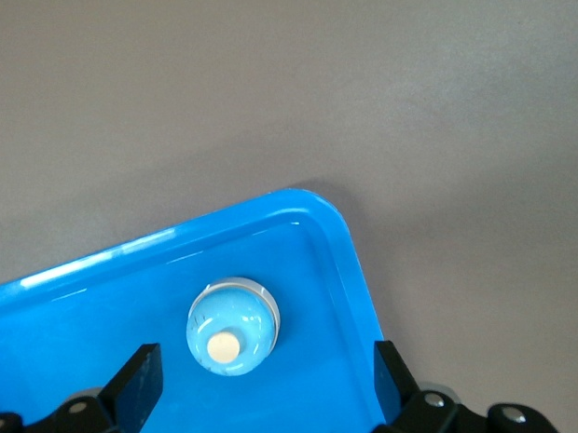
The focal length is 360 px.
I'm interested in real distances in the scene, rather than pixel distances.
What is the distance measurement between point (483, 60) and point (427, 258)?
0.136 metres

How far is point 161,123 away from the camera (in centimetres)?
25.3

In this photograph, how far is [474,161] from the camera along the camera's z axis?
24.1 cm

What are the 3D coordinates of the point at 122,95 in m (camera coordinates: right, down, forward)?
(-0.117, -0.085, 0.252)

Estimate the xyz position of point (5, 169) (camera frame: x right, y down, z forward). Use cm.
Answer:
(-21.0, -3.5, 26.5)

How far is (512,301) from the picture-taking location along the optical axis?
25.0 centimetres

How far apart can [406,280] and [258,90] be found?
16.7 centimetres

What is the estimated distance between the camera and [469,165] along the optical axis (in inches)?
9.50

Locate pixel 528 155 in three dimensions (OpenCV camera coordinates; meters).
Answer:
(0.160, -0.040, 0.238)

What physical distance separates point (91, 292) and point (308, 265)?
0.536 ft

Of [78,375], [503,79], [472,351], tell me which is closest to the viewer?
[503,79]

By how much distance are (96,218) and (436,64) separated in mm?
261

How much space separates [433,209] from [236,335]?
6.13 inches

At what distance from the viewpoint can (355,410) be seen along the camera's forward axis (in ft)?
0.867

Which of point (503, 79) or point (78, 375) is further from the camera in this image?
point (78, 375)

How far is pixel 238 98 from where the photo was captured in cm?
24.7

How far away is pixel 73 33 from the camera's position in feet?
0.819

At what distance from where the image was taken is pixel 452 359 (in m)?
0.258

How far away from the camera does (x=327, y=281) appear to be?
0.254m

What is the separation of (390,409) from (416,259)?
0.144 meters

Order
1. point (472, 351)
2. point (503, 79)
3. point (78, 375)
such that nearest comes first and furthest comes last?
1. point (503, 79)
2. point (472, 351)
3. point (78, 375)

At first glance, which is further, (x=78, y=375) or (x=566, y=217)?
(x=78, y=375)

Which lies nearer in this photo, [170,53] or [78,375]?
[170,53]
